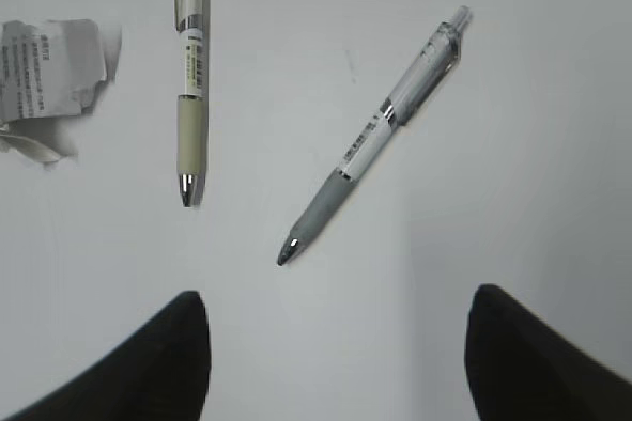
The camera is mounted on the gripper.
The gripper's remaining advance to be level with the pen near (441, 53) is 14.2 centimeters.
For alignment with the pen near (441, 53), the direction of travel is right.
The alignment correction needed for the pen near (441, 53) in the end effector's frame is 4.8 centimeters right and 4.3 centimeters up.
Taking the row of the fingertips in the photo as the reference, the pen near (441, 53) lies above it.
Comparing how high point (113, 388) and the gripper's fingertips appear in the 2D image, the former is lower.
